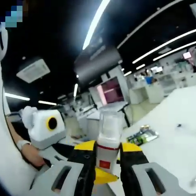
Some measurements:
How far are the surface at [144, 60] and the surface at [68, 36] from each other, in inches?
177.7 in or so.

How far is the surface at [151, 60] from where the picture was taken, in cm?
It's roughly 416.8 cm from the lens.

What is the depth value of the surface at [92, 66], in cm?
About 75.5 cm from the camera.

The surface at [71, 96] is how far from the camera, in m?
It's roughly 4.991 m from the lens.

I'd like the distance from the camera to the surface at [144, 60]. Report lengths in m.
Around 4.411 m.

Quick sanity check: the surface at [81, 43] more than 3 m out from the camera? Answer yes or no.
no

